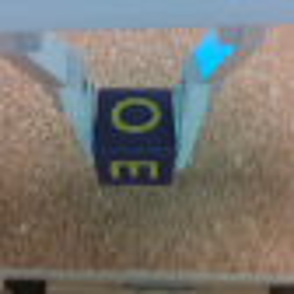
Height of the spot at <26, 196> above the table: 0 millimetres
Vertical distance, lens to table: 218 millimetres
